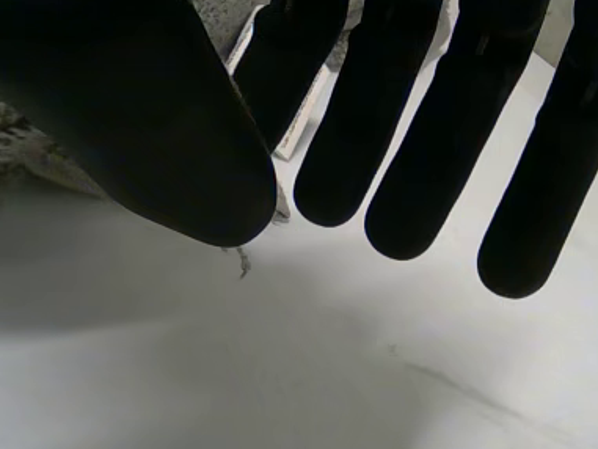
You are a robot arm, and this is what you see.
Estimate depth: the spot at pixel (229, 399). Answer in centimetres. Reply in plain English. Its depth is about 14.6 cm.
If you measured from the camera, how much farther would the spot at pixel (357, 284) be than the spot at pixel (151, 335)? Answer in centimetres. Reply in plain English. It's 5.1 cm farther away.
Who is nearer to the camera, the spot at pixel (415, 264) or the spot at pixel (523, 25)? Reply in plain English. the spot at pixel (523, 25)
